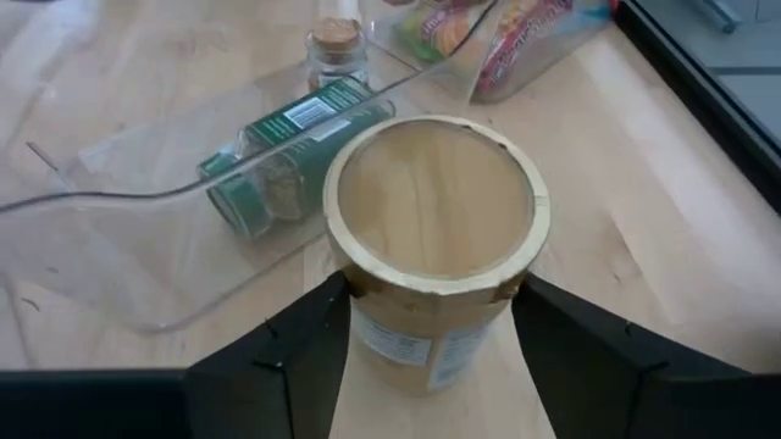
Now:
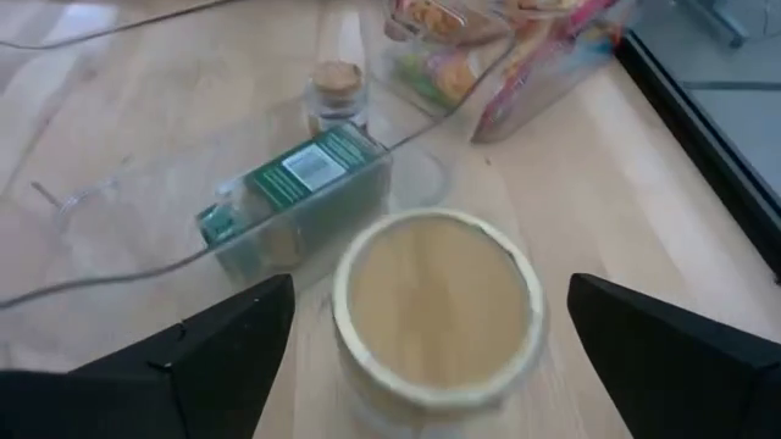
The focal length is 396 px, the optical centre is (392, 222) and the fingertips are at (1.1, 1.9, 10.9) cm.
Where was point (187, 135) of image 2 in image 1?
[185, 101]
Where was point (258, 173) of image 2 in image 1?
[257, 123]
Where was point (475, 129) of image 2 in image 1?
[474, 88]
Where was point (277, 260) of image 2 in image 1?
[281, 212]
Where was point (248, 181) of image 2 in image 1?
[249, 129]
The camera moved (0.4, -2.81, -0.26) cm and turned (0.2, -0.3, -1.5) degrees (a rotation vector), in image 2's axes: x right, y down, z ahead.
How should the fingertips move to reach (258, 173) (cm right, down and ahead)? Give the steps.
Same point in image 1: (257, 123)
Lens distortion: small
Without the rotation = (257, 123) rotated by (-0.2, 0.3, 1.5) degrees = (262, 121)
Shift in y = 121 - 173 = -52 px
Pixels from centre = 121 - 222 = -101 px
Depth = (focal length · move down - pixels from centre · move ahead) / shift = (396 · (-2.81) - (-101) · (-0.26)) / (-52) = (-1112.76 - 26.26) / (-52) = -1139.02 / (-52) = 21.9 cm
Right of the camera = (x - centre x) · depth / focal length = (258 - 392) · 21.9 / 396 = -7.4 cm
Down from the camera = (y - centre y) · depth / focal length = (173 - 222) · 21.9 / 396 = -2.7 cm
Offset = (right, down, depth) - fingertips = (-7.4, -2.7, 21.9) - (1.1, 1.9, 10.9) = (-8.5, -4.6, 11.0) cm
Between the fingers? no
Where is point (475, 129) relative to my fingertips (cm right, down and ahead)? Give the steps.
Same point in image 1: (474, 88)
Lens distortion: small
Without the rotation = (474, 88) rotated by (-0.2, 0.3, 1.5) degrees = (480, 92)
Shift in y = 92 - 129 = -37 px
Pixels from centre = 92 - 222 = -130 px
Depth = (focal length · move down - pixels from centre · move ahead) / shift = (396 · (-2.81) - (-130) · (-0.26)) / (-37) = (-1112.76 - 33.8) / (-37) = -1146.56 / (-37) = 31.0 cm
Right of the camera = (x - centre x) · depth / focal length = (475 - 392) · 31.0 / 396 = 6.5 cm
Down from the camera = (y - centre y) · depth / focal length = (129 - 222) · 31.0 / 396 = -7.3 cm
Offset = (right, down, depth) - fingertips = (6.5, -7.3, 31.0) - (1.1, 1.9, 10.9) = (5.4, -9.2, 20.1) cm
Between the fingers? no
